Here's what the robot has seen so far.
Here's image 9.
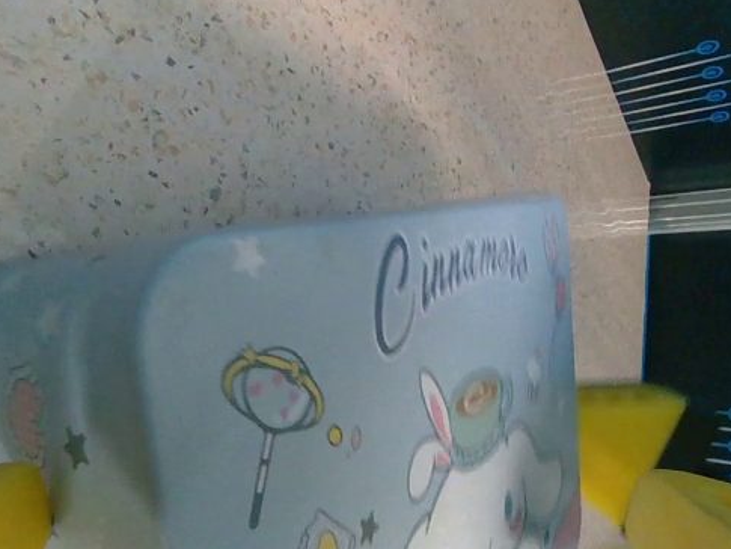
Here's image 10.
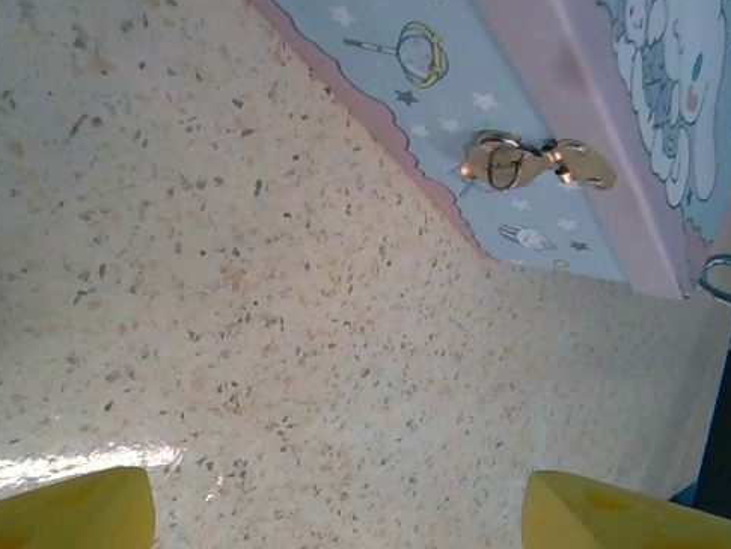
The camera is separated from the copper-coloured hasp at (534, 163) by 6.1 inches.
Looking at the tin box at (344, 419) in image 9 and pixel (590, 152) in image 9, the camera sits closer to the tin box at (344, 419) in image 9.
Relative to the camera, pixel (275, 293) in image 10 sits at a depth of 6.4 inches.
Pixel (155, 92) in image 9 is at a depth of 6.3 inches.
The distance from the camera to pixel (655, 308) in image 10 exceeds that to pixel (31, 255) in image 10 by 12.3 inches.
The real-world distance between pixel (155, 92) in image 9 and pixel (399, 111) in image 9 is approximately 5.1 inches.
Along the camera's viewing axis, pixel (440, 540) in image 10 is 10.1 inches out.
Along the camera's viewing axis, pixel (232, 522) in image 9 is 3.1 inches out.
